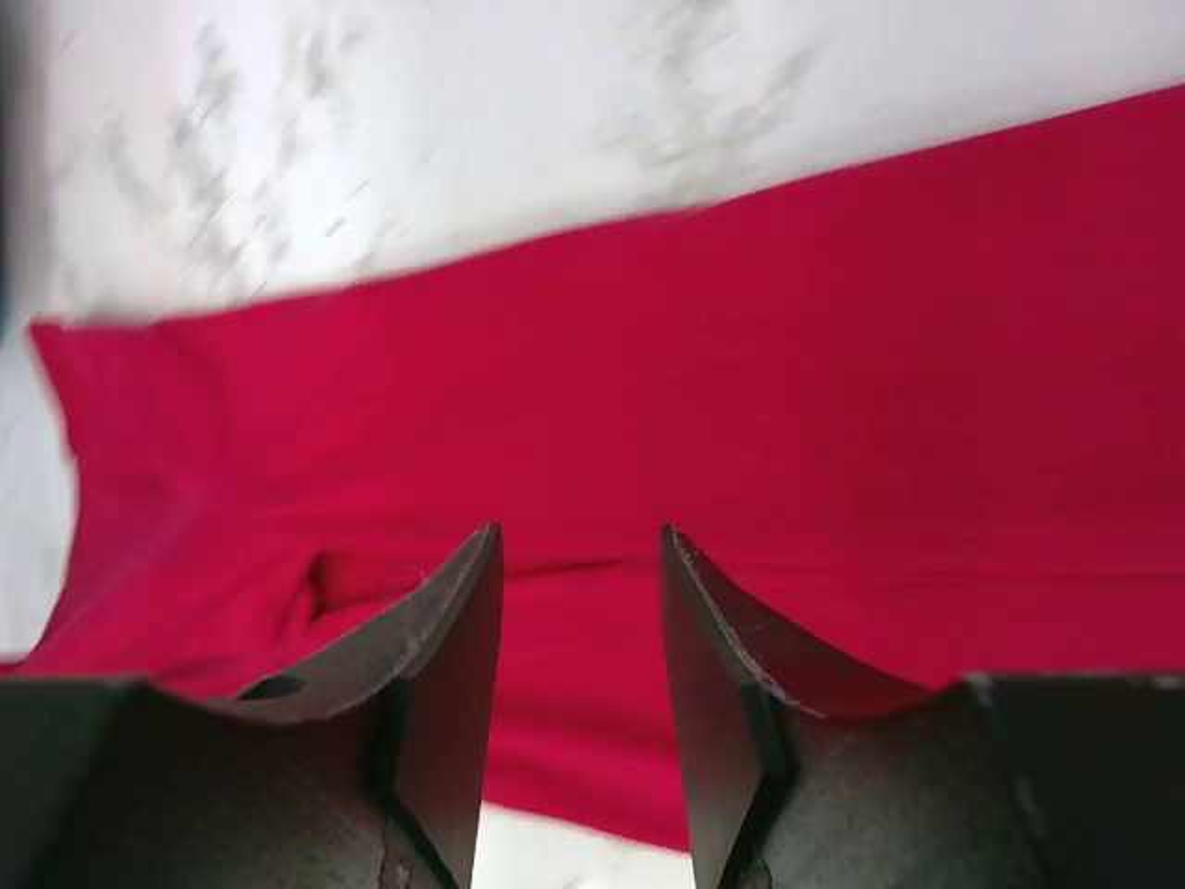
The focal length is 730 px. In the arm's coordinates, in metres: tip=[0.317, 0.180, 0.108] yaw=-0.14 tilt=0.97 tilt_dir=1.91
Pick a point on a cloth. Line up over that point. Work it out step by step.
Cloth: at (891, 380)
Where the gripper would land: (742, 502)
Offset right in the picture ≈ 0.043 m
Offset up in the picture ≈ 0.036 m
Picture right, in the arm's axes = (cos(yaw), sin(yaw)) = (cos(-0.14), sin(-0.14)) = (0.990, -0.140)
Picture up, in the arm's axes = (-sin(yaw), cos(yaw)) = (0.140, 0.990)
Move = offset right · picture right + offset up · picture up = 0.043 · (0.990, -0.140) + 0.036 · (0.140, 0.990) = (0.048, 0.030) m
New position = tip + move = (0.317, 0.180) + (0.048, 0.030) = (0.365, 0.210) m
Distance to move = √(0.048² + 0.030²) = 0.057 m
Lined up before moving (within 0.02 m)? 0.057 ≥ 0.02, so no
